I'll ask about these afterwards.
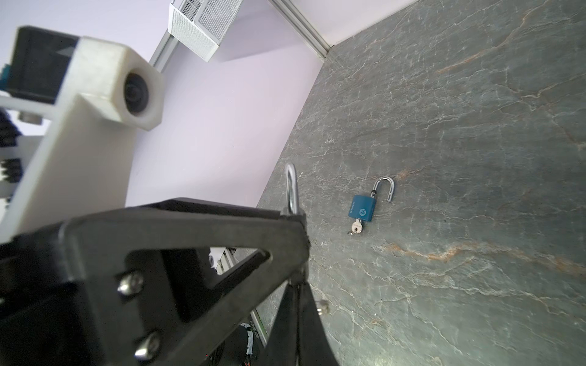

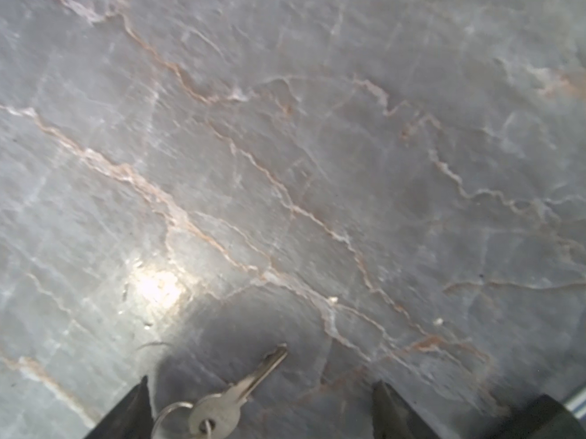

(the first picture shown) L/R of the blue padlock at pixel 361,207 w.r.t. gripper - right
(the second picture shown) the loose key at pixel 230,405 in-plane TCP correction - 0.009m to the left; 0.007m down
